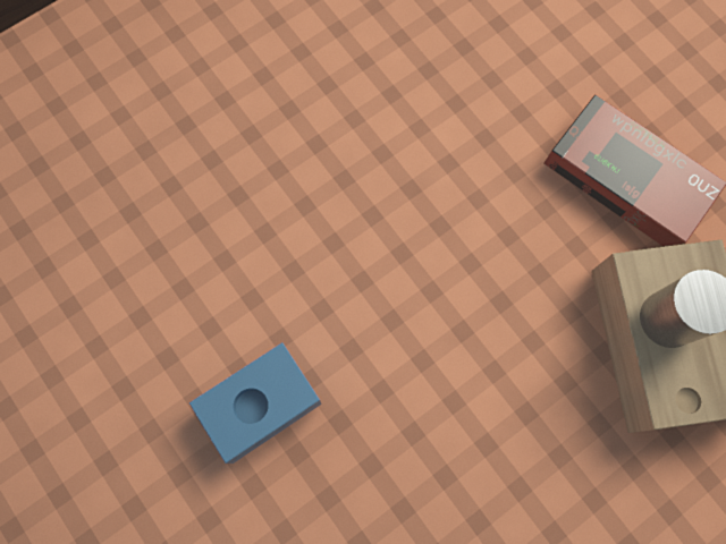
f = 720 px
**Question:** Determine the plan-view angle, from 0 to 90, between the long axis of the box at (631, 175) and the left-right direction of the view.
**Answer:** roughly 38°

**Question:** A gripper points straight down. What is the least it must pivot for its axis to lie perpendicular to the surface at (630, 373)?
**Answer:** roughly 90°

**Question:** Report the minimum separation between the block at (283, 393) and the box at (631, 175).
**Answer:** roughly 8 in

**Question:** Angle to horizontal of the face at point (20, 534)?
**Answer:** roughly 0°

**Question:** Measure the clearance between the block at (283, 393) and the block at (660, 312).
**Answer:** roughly 7 in

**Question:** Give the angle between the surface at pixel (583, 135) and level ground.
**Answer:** roughly 0°

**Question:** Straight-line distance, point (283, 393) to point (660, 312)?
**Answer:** roughly 8 in

